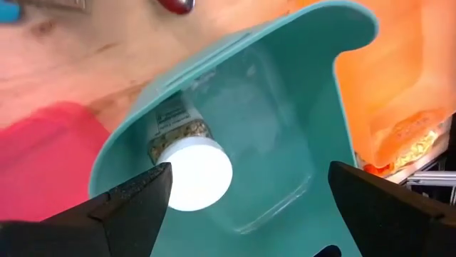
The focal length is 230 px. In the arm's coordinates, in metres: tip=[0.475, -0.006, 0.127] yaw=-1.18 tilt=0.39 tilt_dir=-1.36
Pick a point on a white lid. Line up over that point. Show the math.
White lid: pixel (192, 175)
Where the gripper would land: (213, 127)
Gap right in the picture ≈ -0.023 m
Gap up in the picture ≈ -0.013 m
Picture right, in the arm's axes = (cos(yaw), sin(yaw)) = (cos(-1.18), sin(-1.18)) = (0.381, -0.925)
Picture up, in the arm's axes = (-sin(yaw), cos(yaw)) = (0.925, 0.381)
Move = gap right × picture right + gap up × picture up = -0.023 × (0.381, -0.925) + (-0.013) × (0.925, 0.381) = (-0.021, 0.016) m
Goal = tip + move = (0.475, -0.006) + (-0.021, 0.016) = (0.454, 0.010) m
Length of the move = √((-0.021)² + 0.016²) = 0.026 m
Lined up before the move (within 0.02 m)? 0.026 ≥ 0.02, so no
